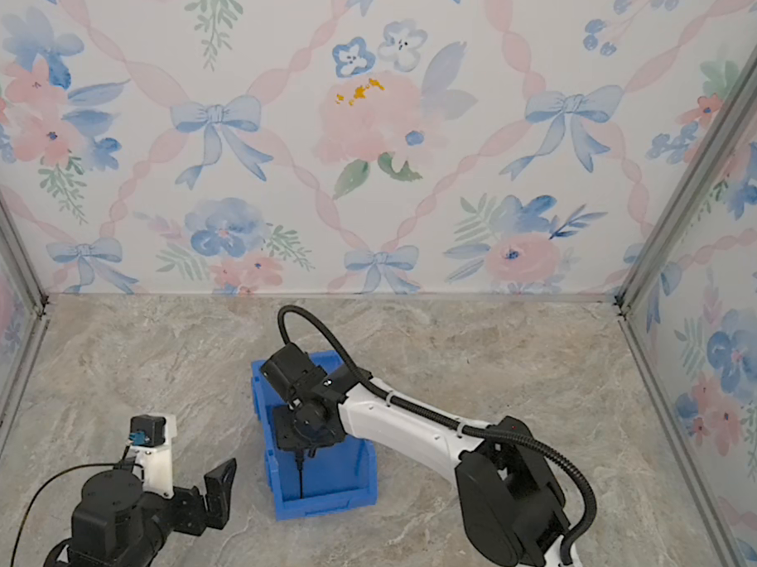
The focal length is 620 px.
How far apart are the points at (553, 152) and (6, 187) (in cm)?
92.8
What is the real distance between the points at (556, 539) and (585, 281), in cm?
76.9
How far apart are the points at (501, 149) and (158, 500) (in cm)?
77.7
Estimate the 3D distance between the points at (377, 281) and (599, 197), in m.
0.420
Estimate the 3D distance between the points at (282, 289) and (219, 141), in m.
0.332
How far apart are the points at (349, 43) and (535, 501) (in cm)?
67.7
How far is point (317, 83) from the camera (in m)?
0.930
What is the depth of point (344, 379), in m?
0.755
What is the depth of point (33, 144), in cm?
100.5
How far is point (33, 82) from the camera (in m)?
0.926
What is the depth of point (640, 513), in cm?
94.4
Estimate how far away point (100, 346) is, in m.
1.153
